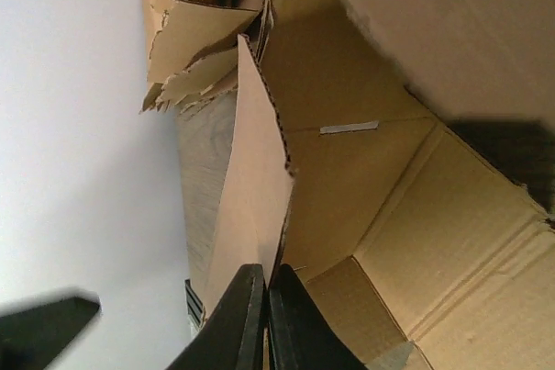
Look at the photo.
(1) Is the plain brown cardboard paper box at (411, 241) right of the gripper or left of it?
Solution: right
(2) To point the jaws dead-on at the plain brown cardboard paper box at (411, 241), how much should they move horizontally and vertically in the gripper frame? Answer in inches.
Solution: 3.0 inches to the right, 1.8 inches down.
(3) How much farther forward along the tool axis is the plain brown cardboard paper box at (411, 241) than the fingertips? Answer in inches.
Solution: Approximately 3.0 inches.
